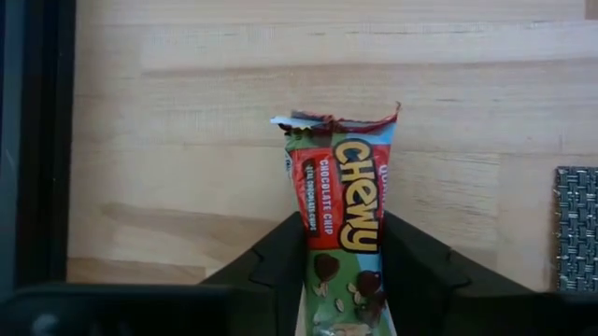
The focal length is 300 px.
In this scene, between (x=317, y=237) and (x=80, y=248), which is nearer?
(x=317, y=237)

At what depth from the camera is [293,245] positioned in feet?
0.26

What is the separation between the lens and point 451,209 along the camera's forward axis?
4.33 inches

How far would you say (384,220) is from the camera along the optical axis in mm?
93

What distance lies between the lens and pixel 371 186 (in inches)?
3.37

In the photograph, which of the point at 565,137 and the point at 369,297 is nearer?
the point at 369,297

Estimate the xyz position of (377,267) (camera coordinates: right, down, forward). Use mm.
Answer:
(21, 27, 85)

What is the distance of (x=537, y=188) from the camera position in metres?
0.11

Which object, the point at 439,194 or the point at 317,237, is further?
the point at 439,194

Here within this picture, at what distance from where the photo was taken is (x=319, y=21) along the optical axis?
0.11 meters

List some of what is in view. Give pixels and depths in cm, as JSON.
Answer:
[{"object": "chewy bar", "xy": [341, 224], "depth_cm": 8.6}]

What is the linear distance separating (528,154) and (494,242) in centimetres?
3.4

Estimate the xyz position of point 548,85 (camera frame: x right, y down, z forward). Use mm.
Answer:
(90, -31, 109)

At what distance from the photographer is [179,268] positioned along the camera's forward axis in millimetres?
114

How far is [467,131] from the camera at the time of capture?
11.0cm

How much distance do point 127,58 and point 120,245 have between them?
73 mm

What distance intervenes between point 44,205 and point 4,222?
1.1cm

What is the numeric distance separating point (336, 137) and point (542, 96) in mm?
82
